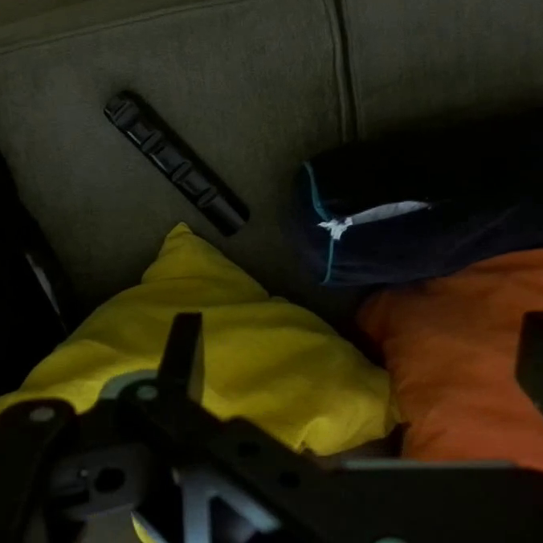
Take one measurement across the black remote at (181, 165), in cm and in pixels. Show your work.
True size ~ 22.0 cm
Opposite edges: (113, 97), (241, 226)
Apparent size = sqrt((241 - 113)**2 + (226 - 97)**2) = 182 px
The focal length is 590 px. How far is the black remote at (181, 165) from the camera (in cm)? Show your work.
Distance from the camera = focal length * true size / apparent size = 590 * 22.0 / 182 = 71.3 cm
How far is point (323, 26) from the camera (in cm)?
70.0
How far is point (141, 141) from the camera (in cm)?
71.1
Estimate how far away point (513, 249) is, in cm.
68.0
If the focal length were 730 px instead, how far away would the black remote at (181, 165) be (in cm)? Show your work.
Distance from the camera = focal length * true size / apparent size = 730 * 22.0 / 182 = 88.2 cm
